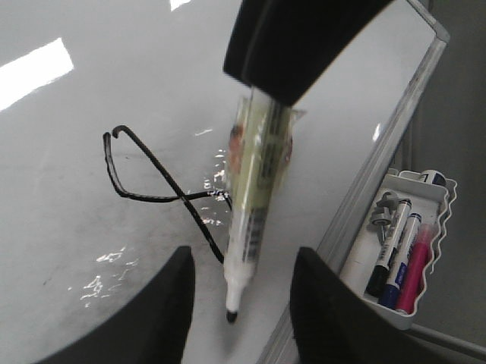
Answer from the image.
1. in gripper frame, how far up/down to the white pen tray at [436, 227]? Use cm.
down: 15 cm
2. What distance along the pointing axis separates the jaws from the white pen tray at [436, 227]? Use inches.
12 in
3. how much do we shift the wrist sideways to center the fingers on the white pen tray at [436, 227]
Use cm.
right: 23 cm
